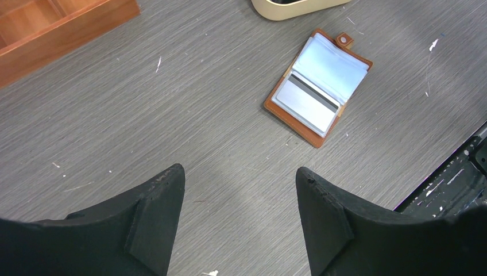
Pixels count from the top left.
[INFO] the card holder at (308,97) depth along approach from the gripper tips: 7.6 inches.
[INFO] the card holder left-right offset from the jaws: Right by 3.8 inches.
